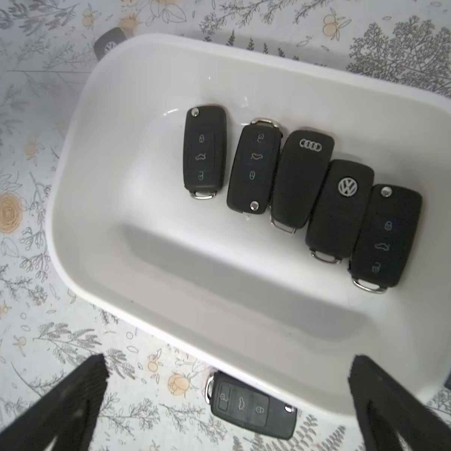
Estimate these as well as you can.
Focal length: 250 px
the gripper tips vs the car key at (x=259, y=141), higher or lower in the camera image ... lower
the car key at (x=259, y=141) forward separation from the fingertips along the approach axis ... 13 cm
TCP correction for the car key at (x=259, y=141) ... right: 2 cm; up: 6 cm
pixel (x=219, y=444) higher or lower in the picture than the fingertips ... lower
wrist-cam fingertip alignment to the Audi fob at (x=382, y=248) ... right: 10 cm; up: 0 cm
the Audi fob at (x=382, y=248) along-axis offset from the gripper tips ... 8 cm
